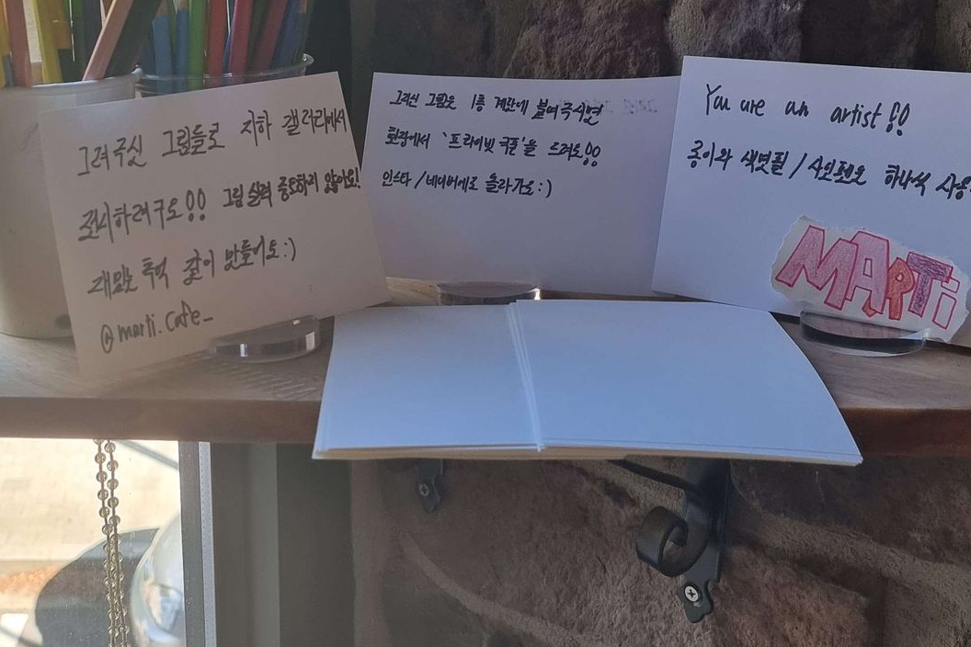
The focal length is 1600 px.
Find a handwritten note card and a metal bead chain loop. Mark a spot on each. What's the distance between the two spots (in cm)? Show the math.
Handwritten note card: at (205, 218), depth ≈ 62.4 cm
Metal bead chain loop: at (119, 618), depth ≈ 78.7 cm
Gap across the image ≈ 20.9 cm
Depth gap = 78.7 - 62.4 = 16.3 cm
Distance = √(gap across the image² + depth gap²) = √(20.9² + 16.3²) = 26.5 cm
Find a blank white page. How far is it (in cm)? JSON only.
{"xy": [676, 383], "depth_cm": 58.8}
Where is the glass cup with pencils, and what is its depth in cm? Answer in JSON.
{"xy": [234, 49], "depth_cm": 64.7}
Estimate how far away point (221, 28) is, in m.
0.644
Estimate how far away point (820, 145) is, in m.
0.648
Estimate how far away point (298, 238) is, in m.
0.647
